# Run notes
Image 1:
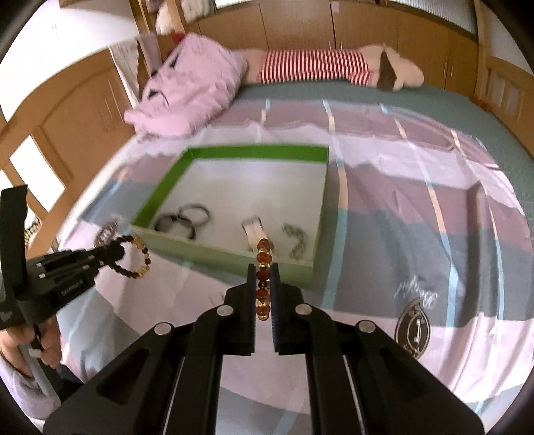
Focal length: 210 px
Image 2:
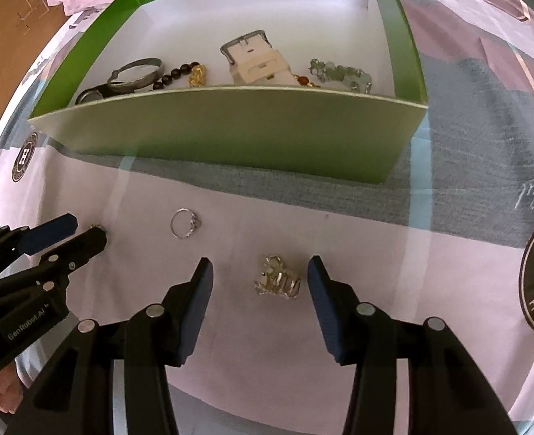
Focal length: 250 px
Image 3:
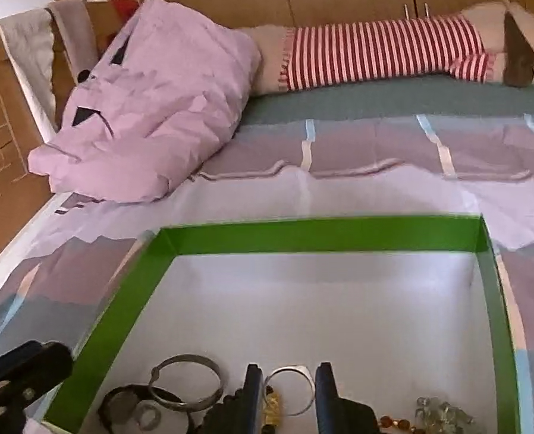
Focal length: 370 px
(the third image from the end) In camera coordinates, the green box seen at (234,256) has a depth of 22 cm.
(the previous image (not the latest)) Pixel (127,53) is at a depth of 21 cm.
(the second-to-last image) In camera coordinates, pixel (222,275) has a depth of 14 cm.
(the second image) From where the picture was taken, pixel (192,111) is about 10 cm away.
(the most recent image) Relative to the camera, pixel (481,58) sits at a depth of 73 cm.
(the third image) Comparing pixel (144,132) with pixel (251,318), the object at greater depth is pixel (144,132).
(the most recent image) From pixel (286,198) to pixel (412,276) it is 22 cm.
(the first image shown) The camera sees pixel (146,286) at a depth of 28 cm.
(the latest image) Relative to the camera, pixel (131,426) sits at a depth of 24 cm.
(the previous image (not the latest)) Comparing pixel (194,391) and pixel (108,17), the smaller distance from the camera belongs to pixel (194,391).
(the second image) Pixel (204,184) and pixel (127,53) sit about 22 cm from each other.
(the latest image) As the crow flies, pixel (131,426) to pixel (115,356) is 6 cm.
